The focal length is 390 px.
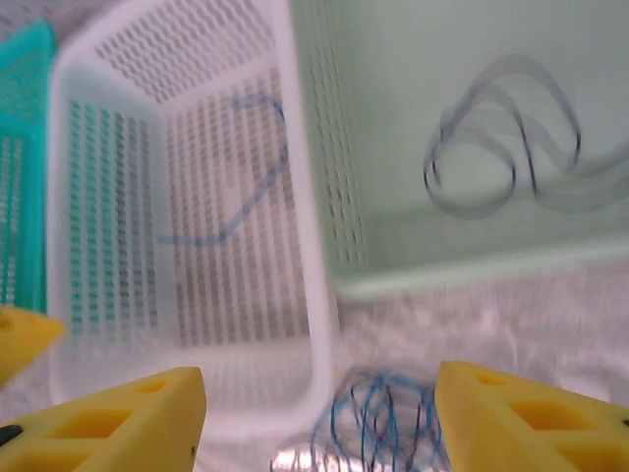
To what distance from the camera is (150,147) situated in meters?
0.426

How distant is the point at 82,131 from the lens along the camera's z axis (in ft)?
1.227

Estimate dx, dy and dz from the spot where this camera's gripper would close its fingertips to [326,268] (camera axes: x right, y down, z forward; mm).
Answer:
(5, -17, 126)

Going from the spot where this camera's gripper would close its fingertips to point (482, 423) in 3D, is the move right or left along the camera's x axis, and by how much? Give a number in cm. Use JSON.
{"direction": "right", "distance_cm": 2.9}

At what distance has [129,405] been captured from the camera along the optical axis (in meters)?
0.072

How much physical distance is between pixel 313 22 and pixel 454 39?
0.367ft

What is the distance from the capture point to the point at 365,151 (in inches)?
12.62

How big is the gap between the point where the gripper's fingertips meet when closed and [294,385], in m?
0.169

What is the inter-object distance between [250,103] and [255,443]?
32.2 centimetres

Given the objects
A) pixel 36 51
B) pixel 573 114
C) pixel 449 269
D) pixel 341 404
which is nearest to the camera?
pixel 449 269

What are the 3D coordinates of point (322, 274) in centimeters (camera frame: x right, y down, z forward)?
(0.4, 2.2, 21.6)

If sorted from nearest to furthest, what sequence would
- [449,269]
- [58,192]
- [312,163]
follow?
[449,269] → [312,163] → [58,192]

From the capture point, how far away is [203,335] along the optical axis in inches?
14.85

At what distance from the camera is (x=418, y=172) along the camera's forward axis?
30.1 cm

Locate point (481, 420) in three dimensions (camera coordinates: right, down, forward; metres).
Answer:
(0.030, 0.034, 0.070)

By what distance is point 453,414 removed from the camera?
0.275 feet

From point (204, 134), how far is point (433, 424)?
13.50 inches

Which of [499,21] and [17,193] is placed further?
[17,193]

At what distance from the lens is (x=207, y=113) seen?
40.7cm

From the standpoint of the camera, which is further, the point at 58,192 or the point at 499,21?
the point at 58,192

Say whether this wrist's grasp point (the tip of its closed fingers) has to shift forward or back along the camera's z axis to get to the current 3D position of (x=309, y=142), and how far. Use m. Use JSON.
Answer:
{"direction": "forward", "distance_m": 0.140}

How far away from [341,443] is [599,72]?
32.8 cm

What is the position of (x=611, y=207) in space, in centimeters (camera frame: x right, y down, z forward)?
(18.9, -1.8, 24.2)

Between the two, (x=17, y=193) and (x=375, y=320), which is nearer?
(x=375, y=320)

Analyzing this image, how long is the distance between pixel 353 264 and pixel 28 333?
0.698 ft

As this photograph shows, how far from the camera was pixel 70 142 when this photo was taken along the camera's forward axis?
364mm
